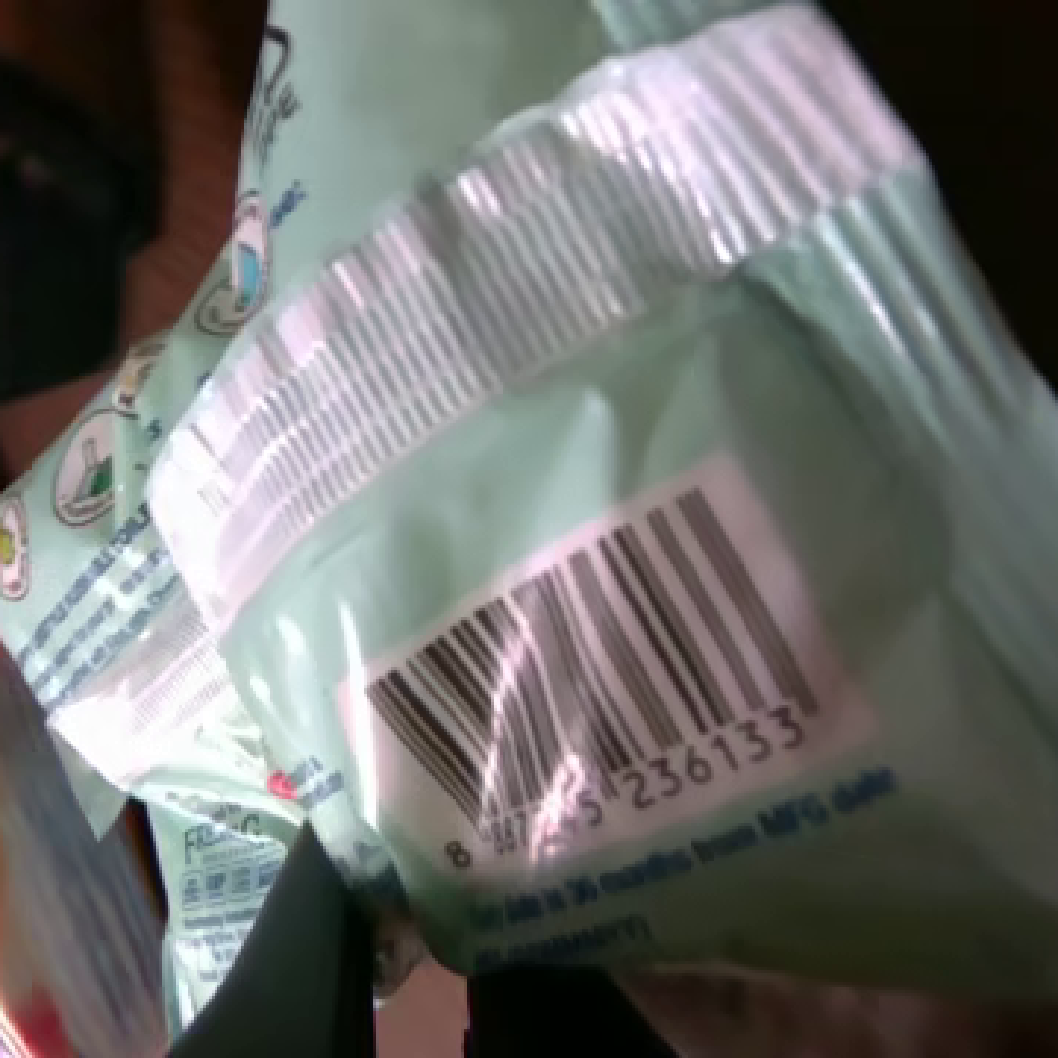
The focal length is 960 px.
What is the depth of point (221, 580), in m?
0.08
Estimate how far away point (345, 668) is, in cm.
7.0
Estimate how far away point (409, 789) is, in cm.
6.9
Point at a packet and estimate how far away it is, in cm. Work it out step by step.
Pixel: (706, 603)
Endpoints: (420, 188), (959, 991)
Span in pixels = √((959 - 420)² + (991 - 188)²) = 967 px
True span ≈ 6.1 cm
Distance = focal length · true span / span in pixels = 960 · 6.1 / 967 = 6.1 cm
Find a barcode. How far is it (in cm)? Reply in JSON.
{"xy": [615, 671], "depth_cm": 5.9}
